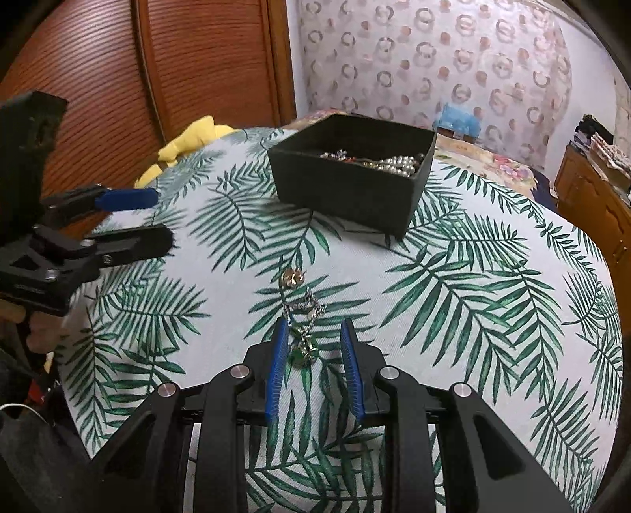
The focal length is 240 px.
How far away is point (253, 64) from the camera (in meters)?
0.895

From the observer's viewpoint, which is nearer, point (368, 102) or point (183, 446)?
point (183, 446)

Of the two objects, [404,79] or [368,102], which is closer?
[404,79]

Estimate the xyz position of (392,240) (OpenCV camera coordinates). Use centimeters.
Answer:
(6.3, -2.1, 18.7)

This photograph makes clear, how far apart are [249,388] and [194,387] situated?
0.071ft

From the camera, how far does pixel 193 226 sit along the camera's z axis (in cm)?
22.5

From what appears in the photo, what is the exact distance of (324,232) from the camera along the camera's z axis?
200 mm

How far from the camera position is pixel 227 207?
239mm

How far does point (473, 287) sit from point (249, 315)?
0.525ft

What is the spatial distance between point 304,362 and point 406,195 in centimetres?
12.7

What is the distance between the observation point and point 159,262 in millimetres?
197

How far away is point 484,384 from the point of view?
0.348 ft

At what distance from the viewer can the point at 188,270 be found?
0.187 metres

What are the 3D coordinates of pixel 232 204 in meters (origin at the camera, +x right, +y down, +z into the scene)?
(-0.086, -0.065, 0.241)

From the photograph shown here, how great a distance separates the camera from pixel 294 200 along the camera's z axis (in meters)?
0.222

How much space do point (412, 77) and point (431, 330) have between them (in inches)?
81.90

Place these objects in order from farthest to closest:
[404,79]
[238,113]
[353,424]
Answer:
[404,79], [238,113], [353,424]
